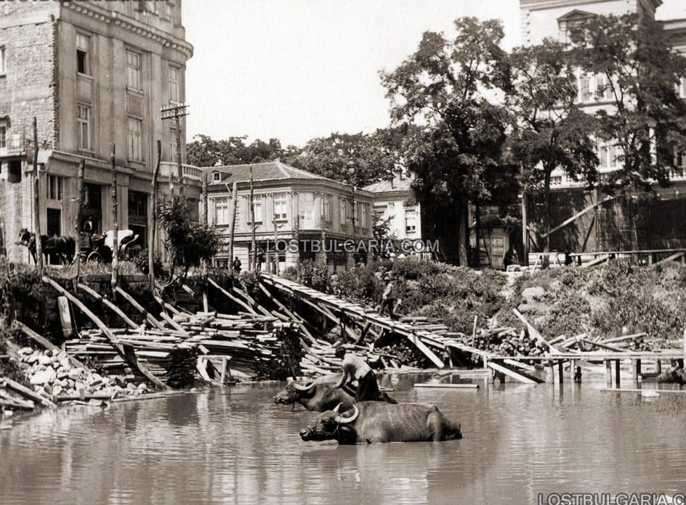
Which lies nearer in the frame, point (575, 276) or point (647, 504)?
point (647, 504)

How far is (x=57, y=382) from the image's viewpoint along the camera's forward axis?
25.1m

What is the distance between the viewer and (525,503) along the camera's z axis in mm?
12677

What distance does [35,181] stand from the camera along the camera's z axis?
33.5 meters

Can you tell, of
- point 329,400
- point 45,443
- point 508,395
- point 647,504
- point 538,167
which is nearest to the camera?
point 647,504

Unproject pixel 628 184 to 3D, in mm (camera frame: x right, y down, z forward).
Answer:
(14234, -3382, 49180)

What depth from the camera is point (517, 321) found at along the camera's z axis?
4438 centimetres

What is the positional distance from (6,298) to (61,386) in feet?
17.6

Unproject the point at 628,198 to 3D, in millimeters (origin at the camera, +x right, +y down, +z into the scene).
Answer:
(14658, -2775, 50648)

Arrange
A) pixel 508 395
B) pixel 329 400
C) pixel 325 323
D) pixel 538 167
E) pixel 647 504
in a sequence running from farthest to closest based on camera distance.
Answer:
pixel 538 167
pixel 325 323
pixel 508 395
pixel 329 400
pixel 647 504

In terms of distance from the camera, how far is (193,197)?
53005mm

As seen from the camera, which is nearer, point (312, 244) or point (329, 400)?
point (329, 400)

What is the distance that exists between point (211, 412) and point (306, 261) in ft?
80.2

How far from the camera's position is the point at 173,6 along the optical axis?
53.8m

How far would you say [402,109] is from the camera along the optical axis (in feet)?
166

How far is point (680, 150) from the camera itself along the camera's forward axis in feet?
165

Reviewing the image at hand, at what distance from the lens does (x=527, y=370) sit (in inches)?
1289

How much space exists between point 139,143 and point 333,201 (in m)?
17.9

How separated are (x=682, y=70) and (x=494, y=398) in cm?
2966

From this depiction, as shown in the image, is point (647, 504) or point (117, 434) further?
point (117, 434)

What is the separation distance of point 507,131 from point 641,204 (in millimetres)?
8121

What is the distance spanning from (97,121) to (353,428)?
33.6m

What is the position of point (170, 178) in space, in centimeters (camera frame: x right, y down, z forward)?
(-774, -331, 4453)
